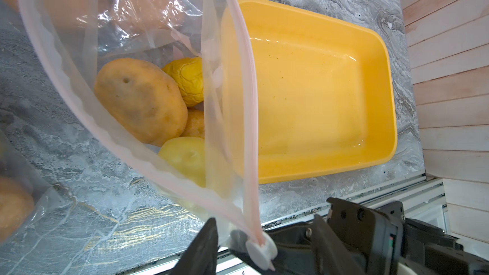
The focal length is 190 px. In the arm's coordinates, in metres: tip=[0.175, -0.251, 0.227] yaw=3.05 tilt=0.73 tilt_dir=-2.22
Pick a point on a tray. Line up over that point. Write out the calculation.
Tray: at (321, 75)
Going straight down, the gripper lands at: (204, 171)
Error right in the image ≈ 0.228 m
Error up in the image ≈ 0.170 m
Image right, in the arm's axes = (cos(yaw), sin(yaw)) = (cos(3.05), sin(3.05)) = (-0.996, 0.091)
Image up, in the arm's axes = (-sin(yaw), cos(yaw)) = (-0.091, -0.996)
Move = error right · image right + error up · image up = 0.228 · (-0.996, 0.091) + 0.170 · (-0.091, -0.996) = (-0.243, -0.149) m
Goal = tip + move = (0.175, -0.251) + (-0.243, -0.149) = (-0.068, -0.400) m
Length of the move = √((-0.243)² + (-0.149)²) = 0.285 m
Already lined up (within 0.02 m)? 0.285 ≥ 0.02, so no
